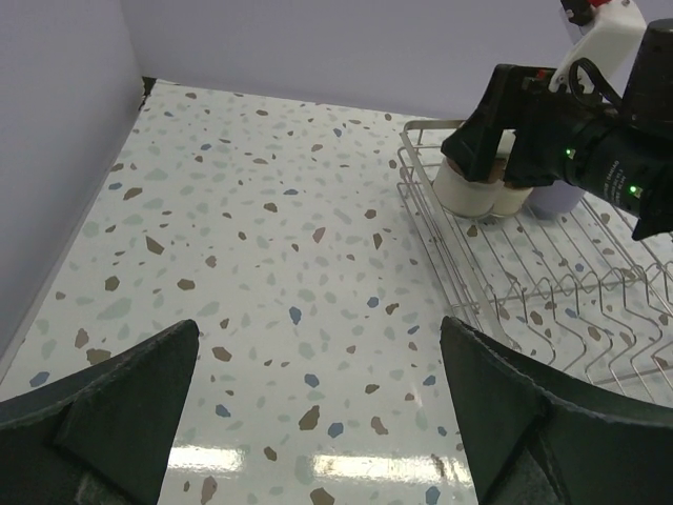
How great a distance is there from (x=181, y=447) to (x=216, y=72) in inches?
22.16

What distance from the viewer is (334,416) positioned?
0.384m

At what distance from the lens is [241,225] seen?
1.651ft

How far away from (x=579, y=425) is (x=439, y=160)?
23.98 inches

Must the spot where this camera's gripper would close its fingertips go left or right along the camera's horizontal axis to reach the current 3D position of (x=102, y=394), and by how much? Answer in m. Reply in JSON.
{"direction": "left", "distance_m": 0.043}

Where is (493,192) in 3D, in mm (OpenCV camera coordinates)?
(168, -71, 455)

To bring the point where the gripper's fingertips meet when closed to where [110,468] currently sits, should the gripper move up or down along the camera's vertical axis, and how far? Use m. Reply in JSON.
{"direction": "down", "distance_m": 0.022}

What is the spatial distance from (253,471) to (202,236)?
0.265m

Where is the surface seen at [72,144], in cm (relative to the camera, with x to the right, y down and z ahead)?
(-32.9, -13.5, 49.1)

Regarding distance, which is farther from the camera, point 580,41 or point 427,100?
point 427,100

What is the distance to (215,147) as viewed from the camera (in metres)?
0.580

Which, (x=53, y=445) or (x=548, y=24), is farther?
(x=548, y=24)

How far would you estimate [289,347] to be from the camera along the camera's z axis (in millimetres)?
418

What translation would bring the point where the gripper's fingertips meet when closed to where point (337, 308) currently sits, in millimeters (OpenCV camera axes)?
(1, 34, 305)

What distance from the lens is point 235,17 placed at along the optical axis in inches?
23.43

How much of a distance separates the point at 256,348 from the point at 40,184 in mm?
296

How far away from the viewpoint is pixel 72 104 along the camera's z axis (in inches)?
19.09

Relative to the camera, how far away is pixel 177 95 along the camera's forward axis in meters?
0.641

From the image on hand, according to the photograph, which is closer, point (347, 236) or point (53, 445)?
point (53, 445)

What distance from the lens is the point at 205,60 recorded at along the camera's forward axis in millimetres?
648

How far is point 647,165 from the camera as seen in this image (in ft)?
0.863

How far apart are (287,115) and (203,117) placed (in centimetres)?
12.8

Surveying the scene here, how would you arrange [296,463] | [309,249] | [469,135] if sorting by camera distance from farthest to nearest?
[309,249] > [469,135] > [296,463]

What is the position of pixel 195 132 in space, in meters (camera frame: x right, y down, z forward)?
(-0.216, -0.180, 0.594)

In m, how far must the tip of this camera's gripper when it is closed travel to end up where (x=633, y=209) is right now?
0.250

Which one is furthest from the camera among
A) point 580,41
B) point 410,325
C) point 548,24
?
point 548,24

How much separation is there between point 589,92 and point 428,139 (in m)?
0.350
